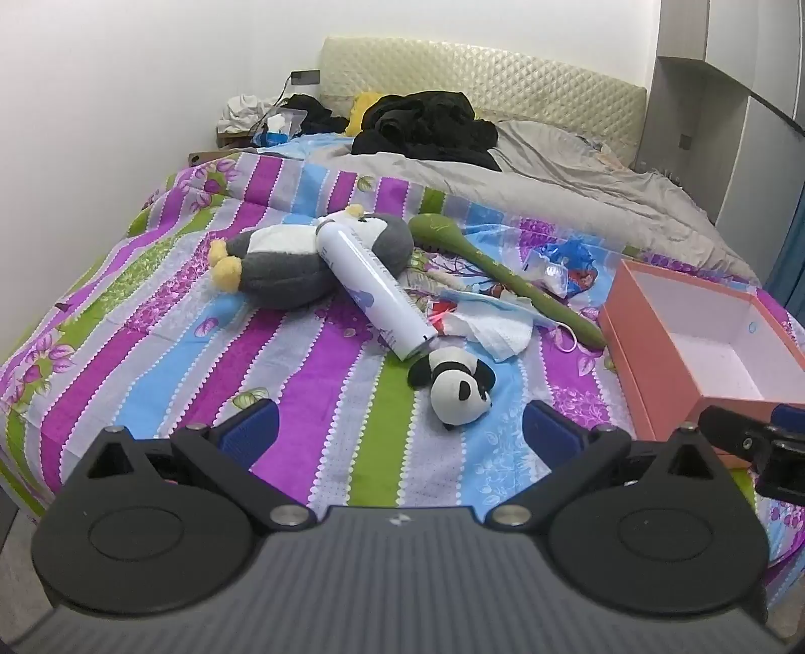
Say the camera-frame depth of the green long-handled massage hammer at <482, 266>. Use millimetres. Depth: 690 millimetres.
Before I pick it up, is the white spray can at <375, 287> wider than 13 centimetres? no
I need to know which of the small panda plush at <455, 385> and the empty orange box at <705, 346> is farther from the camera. The more distant is the empty orange box.
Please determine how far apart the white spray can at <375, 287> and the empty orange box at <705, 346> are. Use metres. 0.634 metres
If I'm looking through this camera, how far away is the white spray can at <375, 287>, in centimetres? Maybe 50.3 centimetres.
